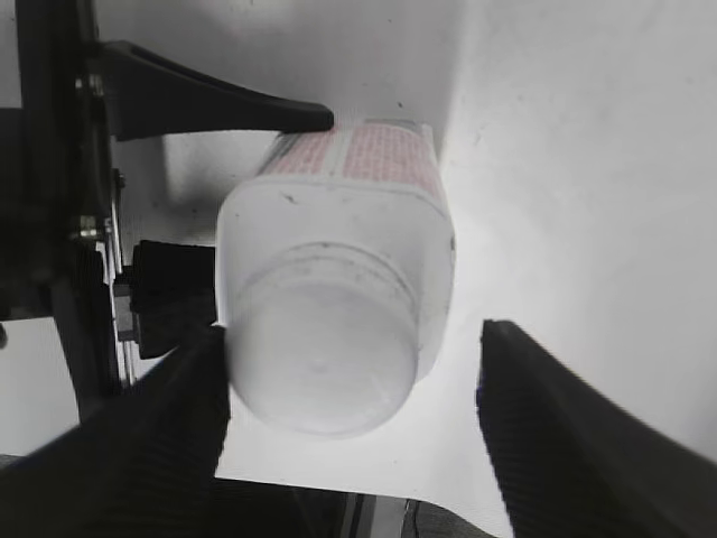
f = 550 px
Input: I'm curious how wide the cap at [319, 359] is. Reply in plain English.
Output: 3.6 centimetres, roughly.
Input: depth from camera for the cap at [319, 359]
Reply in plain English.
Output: The cap at [319, 359] sits about 10.5 centimetres away.
